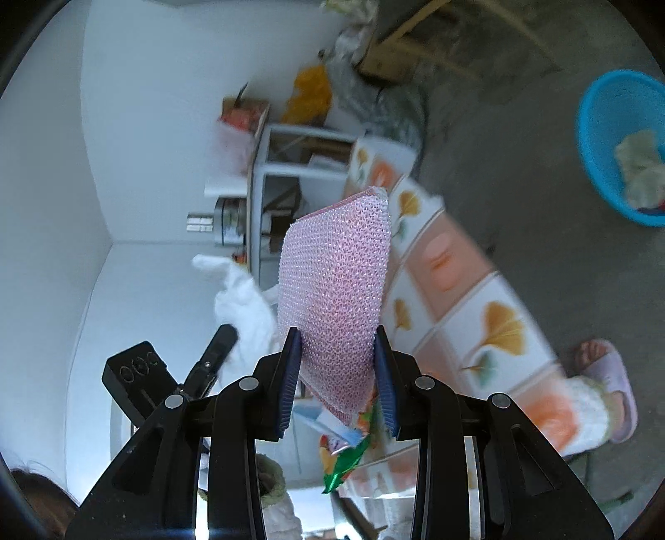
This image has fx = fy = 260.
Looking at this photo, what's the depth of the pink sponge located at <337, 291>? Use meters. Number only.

0.110

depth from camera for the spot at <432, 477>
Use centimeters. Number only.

4.2

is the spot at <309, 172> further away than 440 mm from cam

Yep

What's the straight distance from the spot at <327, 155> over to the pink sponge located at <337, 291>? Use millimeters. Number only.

1591

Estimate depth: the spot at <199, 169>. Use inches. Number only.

77.4

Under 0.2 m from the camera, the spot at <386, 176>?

Nope

